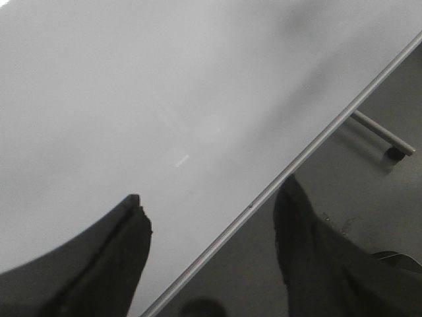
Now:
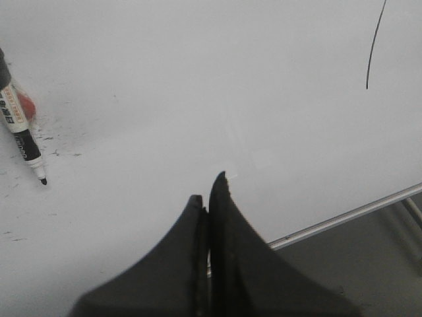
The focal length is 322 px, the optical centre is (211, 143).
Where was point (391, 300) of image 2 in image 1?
[372, 208]
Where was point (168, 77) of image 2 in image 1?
[44, 99]
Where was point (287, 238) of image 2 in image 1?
[251, 205]
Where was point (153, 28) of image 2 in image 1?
out of view
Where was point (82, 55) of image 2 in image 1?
out of view
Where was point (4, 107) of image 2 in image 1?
out of view
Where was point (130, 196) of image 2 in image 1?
hidden
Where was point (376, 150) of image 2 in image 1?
[304, 87]
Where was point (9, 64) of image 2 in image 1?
out of view
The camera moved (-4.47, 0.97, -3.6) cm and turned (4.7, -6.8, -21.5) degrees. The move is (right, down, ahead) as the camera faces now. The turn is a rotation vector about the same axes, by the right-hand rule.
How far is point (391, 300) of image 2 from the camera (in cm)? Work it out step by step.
In image 1: (372, 208)
Lens distortion: small
With the camera's turn undone = (372, 208) rotated by (-4.7, 6.8, 21.5) degrees = (383, 309)
Parallax in y = 309 - 300 = 9 px, too small to triangulate
Depth ≈ 105.6 cm
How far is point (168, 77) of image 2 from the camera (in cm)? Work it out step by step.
In image 1: (44, 99)
Lens distortion: small
With the camera's turn undone = (44, 99) rotated by (-4.7, 6.8, 21.5) degrees = (112, 79)
Parallax in x = 112 - 168 = -56 px
Pixels from centre = 112 - 211 = -99 px
Depth = (focal length × move right - pixels from centre × move ahead) / parallax = (322 × (-4.47) - (-99) × (-3.6)) / (-56) = (-1439.34 - 356.4) / (-56) = -1795.74 / (-56) = 32.1 cm
